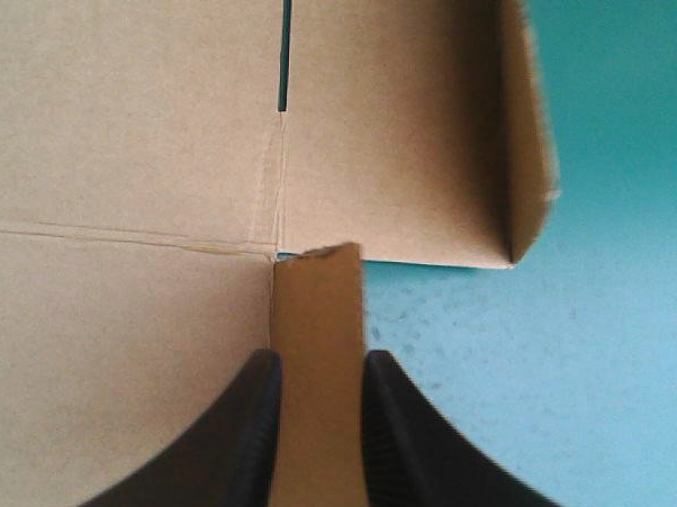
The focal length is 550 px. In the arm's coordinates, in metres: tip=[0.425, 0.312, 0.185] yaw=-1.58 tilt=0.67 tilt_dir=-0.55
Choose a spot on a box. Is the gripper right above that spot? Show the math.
Box: pixel (138, 180)
Spot straight below the gripper: (223, 373)
Offset right in the picture ≈ -0.036 m
Offset up in the picture ≈ 0.071 m
Picture right, in the arm's axes = (cos(yaw), sin(yaw)) = (cos(-1.58), sin(-1.58)) = (-0.009, -1.000)
Picture up, in the arm's axes = (-sin(yaw), cos(yaw)) = (1.000, -0.009)
Move = offset right × picture right + offset up × picture up = -0.036 × (-0.009, -1.000) + 0.071 × (1.000, -0.009) = (0.071, 0.035) m
Goal = tip + move = (0.425, 0.312) + (0.071, 0.035) = (0.496, 0.347) m
Length of the move = √(0.071² + 0.035²) = 0.079 m
Lined up (within 0.02 m)? 0.079 ≥ 0.02, so no
